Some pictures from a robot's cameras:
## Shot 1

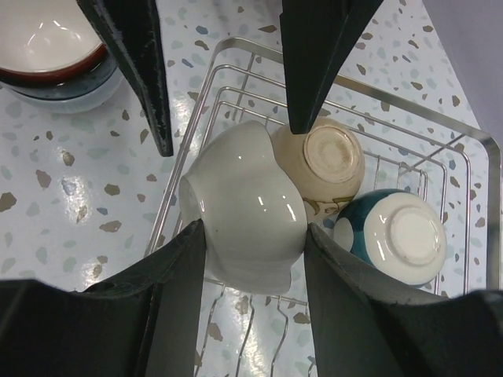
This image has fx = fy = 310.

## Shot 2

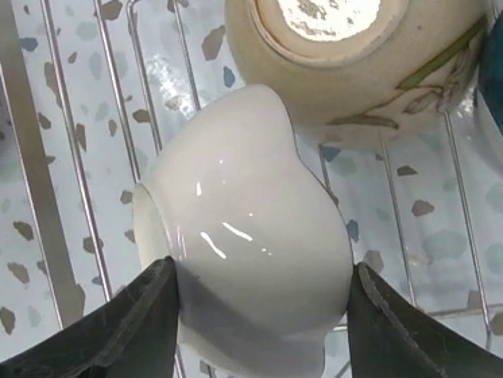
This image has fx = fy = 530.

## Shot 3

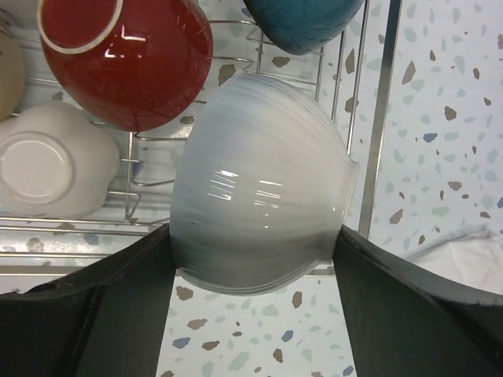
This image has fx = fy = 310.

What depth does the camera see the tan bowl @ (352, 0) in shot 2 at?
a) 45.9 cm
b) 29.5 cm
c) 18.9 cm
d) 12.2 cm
c) 18.9 cm
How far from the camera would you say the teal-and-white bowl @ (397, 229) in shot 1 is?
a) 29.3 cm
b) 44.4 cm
a) 29.3 cm
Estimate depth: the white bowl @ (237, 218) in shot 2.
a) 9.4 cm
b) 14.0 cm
b) 14.0 cm
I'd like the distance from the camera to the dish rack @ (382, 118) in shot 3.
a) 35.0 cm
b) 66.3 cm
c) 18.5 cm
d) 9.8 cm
a) 35.0 cm
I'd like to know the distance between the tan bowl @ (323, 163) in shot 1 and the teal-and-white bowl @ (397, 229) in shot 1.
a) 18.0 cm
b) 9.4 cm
b) 9.4 cm
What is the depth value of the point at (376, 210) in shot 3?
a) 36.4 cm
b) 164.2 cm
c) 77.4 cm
a) 36.4 cm
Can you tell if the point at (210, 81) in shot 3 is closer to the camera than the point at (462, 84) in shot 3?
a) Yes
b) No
a) Yes
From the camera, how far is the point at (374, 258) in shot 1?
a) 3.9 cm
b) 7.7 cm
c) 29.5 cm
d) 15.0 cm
c) 29.5 cm
